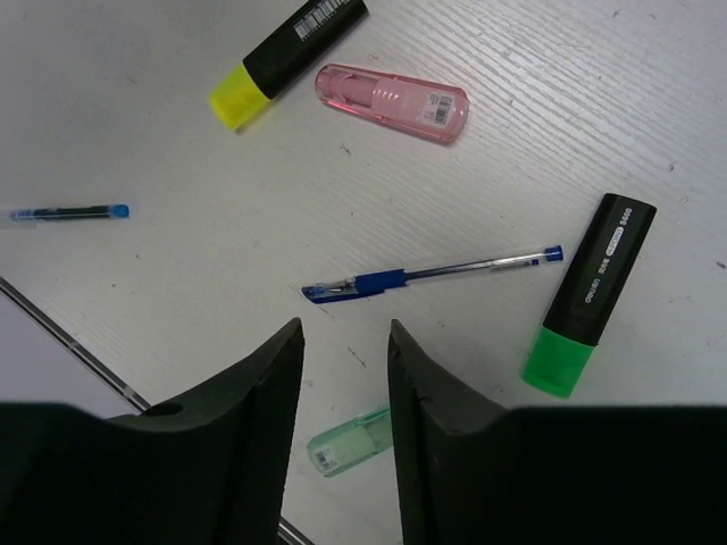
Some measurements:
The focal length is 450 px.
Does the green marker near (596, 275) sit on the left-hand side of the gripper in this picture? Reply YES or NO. NO
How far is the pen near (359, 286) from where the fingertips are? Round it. 0.11 m in a straight line.
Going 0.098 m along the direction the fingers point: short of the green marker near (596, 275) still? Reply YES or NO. NO
